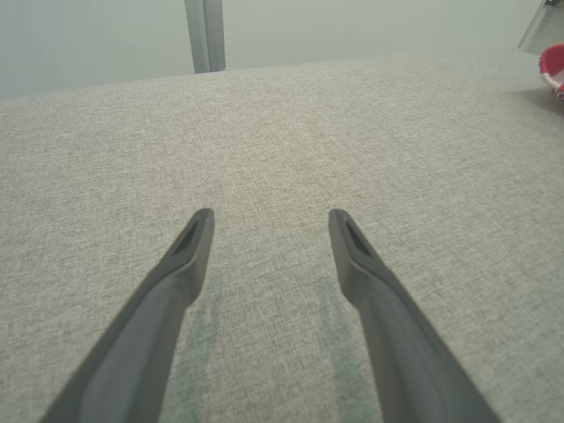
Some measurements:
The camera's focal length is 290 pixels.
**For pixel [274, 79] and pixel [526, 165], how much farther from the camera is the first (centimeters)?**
8.4cm

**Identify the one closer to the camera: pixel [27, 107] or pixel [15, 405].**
pixel [15, 405]

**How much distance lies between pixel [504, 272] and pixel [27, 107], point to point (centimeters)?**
36.4cm

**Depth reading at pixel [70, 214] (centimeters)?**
14.3cm

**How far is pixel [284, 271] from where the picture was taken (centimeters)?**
13.2cm

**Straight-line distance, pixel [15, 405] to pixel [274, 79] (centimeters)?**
29.5cm

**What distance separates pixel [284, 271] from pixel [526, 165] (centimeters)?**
19.4cm

